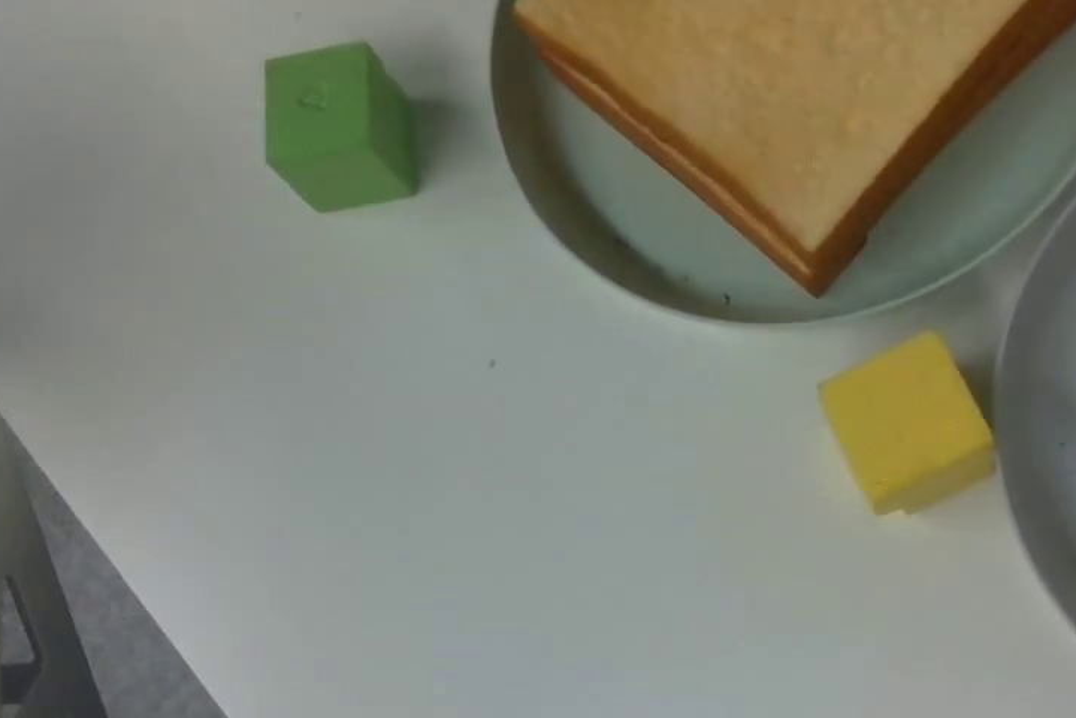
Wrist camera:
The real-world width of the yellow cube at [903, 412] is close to 36 millimetres.
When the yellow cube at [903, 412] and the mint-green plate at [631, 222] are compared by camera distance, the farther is the mint-green plate.
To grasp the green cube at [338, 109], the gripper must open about 47 millimetres.
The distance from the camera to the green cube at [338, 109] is 413 millimetres.
